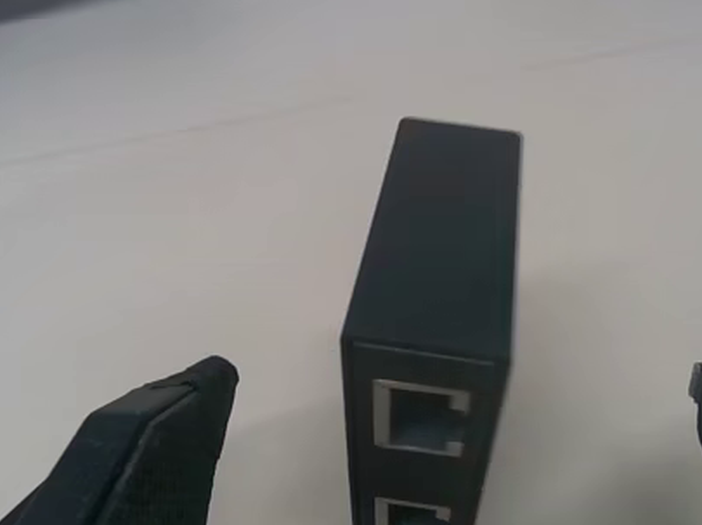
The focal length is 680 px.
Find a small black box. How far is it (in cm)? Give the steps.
Location: (427, 342)
Opposite edges: (344, 332), (510, 353)
Span in pixels = √((510 - 344)² + (353 - 332)²) = 167 px
Physical span ≈ 2.0 cm
Depth = focal length · physical span / span in pixels = 680 · 2.0 / 167 = 8.1 cm
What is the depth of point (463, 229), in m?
0.096
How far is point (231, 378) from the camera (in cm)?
10.3
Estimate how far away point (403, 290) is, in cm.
8.7
